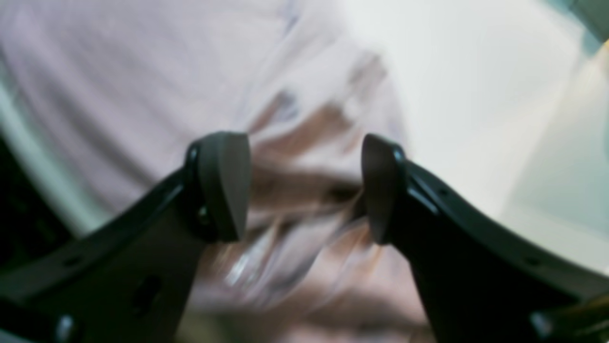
i need the depth for the spot at (208, 190)
Give it in cm.
Answer: Estimated at 8.2 centimeters.
Find the distance between the spot at (166, 208) and the camera. Give it in cm.
Answer: Looks like 7.1 centimeters.
Give me the direct distance from the spot at (166, 208) to the spot at (83, 66). Give it in cm.
Answer: The distance is about 25.2 centimeters.
Tell me the distance from the viewpoint to the spot at (138, 154). Give it in cm.
Answer: I'd estimate 21.1 centimeters.
